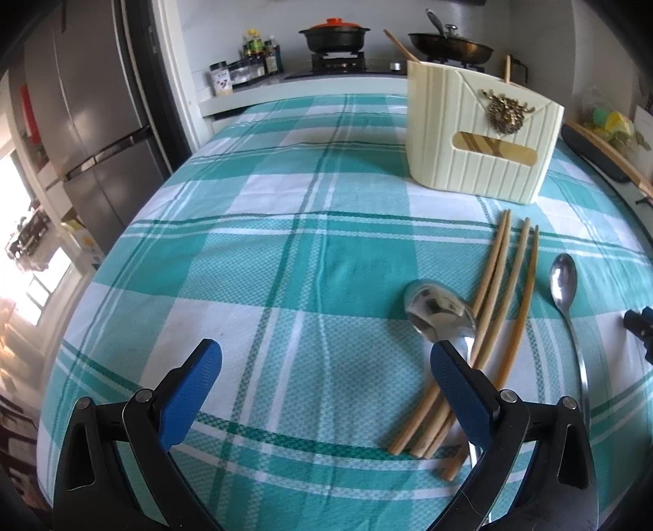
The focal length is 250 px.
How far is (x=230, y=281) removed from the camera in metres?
0.18

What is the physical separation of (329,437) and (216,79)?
33.39 inches

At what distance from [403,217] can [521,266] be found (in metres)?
0.11

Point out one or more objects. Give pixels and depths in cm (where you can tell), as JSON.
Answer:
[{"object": "black pot", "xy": [333, 36]}, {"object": "fridge", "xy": [82, 114]}, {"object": "large steel spoon", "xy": [439, 310], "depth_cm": 13.4}, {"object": "slimmer spoon", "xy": [565, 286]}, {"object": "cream ribbed utensil holder", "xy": [477, 135], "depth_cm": 17.4}]

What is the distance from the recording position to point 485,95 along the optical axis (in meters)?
0.14

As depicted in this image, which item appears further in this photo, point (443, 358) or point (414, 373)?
point (414, 373)

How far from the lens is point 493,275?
0.499 ft

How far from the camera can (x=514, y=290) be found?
0.14m

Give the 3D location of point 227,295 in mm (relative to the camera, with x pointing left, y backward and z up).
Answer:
(68, -167, -18)

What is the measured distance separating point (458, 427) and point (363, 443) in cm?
5.0

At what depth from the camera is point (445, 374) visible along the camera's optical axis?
0.09 meters

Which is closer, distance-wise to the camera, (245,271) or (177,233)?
(245,271)

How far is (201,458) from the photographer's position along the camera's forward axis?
0.10 metres

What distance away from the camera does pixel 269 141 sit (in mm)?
357

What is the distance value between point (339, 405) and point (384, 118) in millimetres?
456

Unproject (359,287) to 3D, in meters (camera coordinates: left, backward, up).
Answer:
(-0.023, -0.162, -0.011)

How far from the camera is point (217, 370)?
0.339ft

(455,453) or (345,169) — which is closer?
(455,453)
